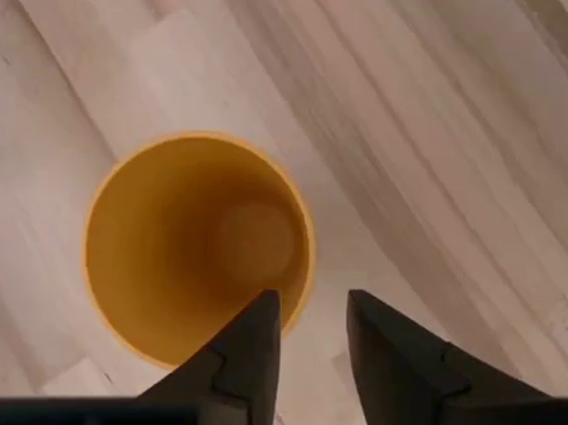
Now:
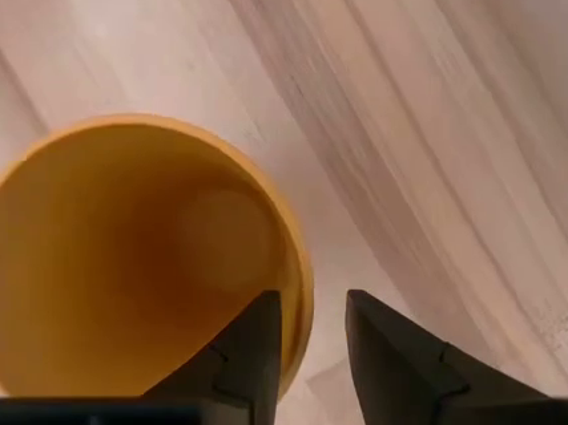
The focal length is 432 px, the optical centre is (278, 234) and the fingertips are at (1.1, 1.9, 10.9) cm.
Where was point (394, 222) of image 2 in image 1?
[400, 225]
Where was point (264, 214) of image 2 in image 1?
[288, 222]
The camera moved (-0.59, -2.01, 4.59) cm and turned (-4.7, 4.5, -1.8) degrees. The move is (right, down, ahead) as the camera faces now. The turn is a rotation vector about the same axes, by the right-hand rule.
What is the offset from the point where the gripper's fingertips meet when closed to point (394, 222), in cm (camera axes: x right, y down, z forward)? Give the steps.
Match in image 1: (400, 225)
Lens distortion: small
Without the rotation = (400, 225) rotated by (4.7, -4.5, 1.8) degrees = (365, 193)
Disparity in x = 365 − 394 = -29 px
Pixels from centre = 365 − 278 = 87 px
Depth = (focal length × move right − pixels from centre × move ahead) / disparity = (432 × (-0.59) − 87 × 4.59) / (-29) = (-254.88 − 399.33) / (-29) = -654.21 / (-29) = 22.6 cm
Right of the camera = (x − centre x) × depth / focal length = (394 − 278) × 22.6 / 432 = 6.1 cm
Down from the camera = (y − centre y) × depth / focal length = (222 − 234) × 22.6 / 432 = -0.6 cm
From the fingertips = (right, down, depth) − fingertips = (6.1, -0.6, 22.6) − (1.1, 1.9, 10.9) = (5.0, -2.5, 11.7) cm
Between the fingers? no
